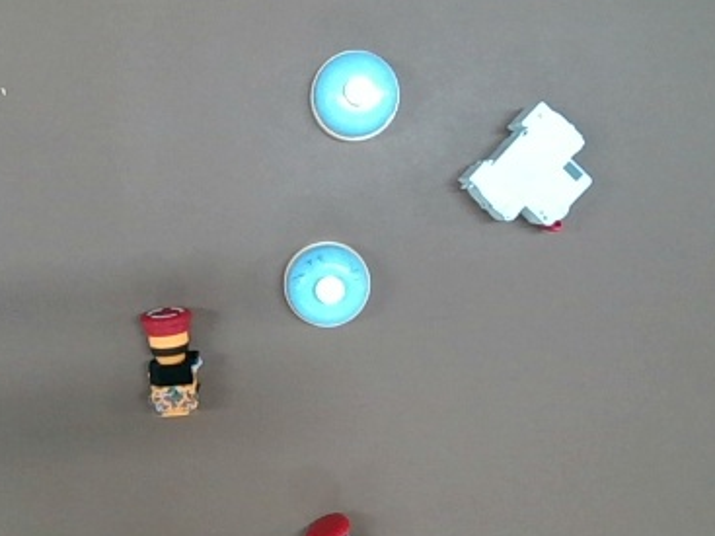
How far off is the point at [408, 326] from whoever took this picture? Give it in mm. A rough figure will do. It's about 583 mm away.
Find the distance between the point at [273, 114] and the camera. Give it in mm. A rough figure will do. Maybe 556 mm.
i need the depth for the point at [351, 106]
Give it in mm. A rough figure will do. 535 mm.
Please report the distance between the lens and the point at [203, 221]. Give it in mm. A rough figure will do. 559 mm or so.
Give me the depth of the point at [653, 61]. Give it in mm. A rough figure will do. 580 mm, roughly.
